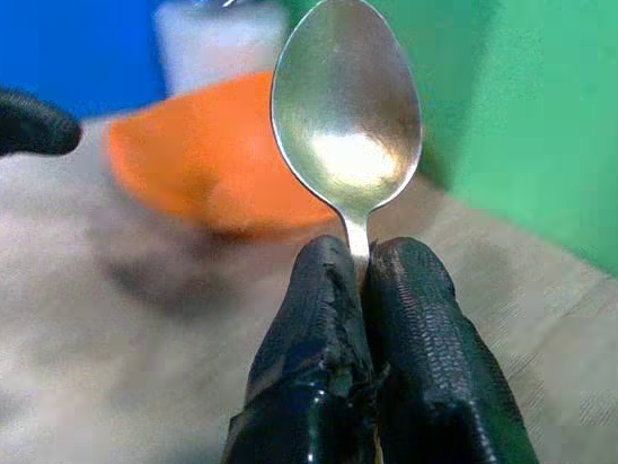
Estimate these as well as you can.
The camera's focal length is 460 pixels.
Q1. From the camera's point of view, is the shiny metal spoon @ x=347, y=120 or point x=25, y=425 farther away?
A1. point x=25, y=425

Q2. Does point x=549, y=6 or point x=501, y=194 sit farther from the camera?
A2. point x=501, y=194

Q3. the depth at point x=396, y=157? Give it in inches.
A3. 4.7

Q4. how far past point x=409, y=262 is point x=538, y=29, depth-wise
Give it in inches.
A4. 6.5

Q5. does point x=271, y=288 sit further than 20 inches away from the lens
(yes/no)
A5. no

